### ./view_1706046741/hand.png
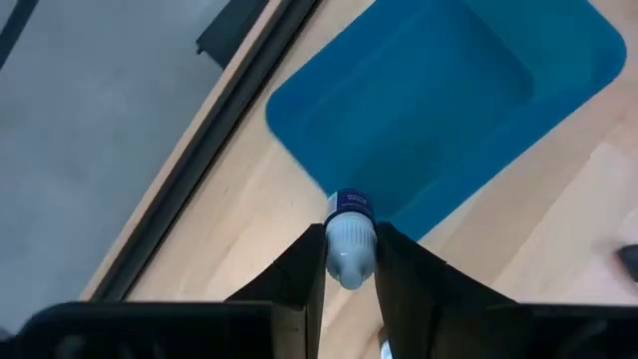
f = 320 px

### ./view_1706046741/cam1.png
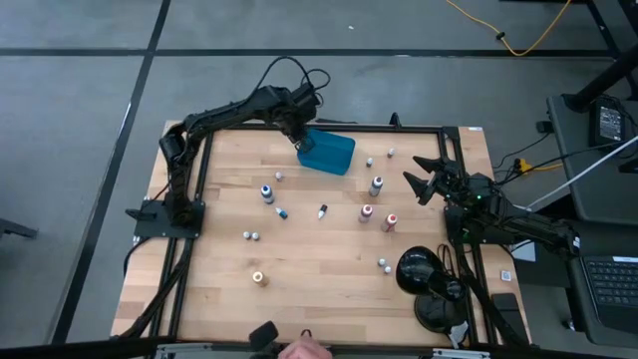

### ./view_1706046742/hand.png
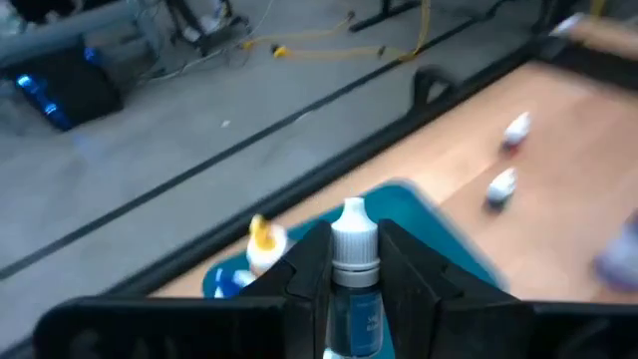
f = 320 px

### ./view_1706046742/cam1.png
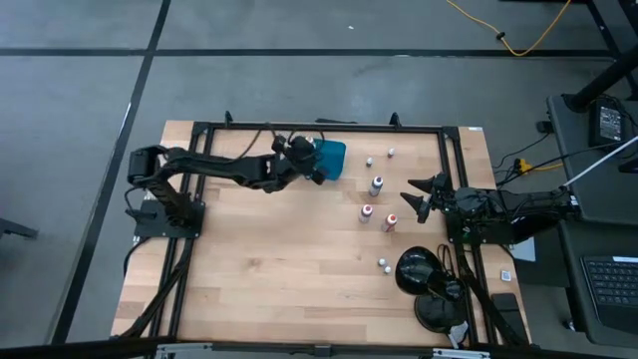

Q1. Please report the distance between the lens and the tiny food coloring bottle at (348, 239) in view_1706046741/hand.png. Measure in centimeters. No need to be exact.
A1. About 10 cm.

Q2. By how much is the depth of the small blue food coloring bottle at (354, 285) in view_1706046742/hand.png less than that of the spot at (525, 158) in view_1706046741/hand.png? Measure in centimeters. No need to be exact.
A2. 16 cm.

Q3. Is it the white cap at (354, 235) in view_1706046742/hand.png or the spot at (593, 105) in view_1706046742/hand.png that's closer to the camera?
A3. The white cap at (354, 235) in view_1706046742/hand.png.

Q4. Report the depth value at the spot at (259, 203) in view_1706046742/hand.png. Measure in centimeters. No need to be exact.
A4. About 36 cm.

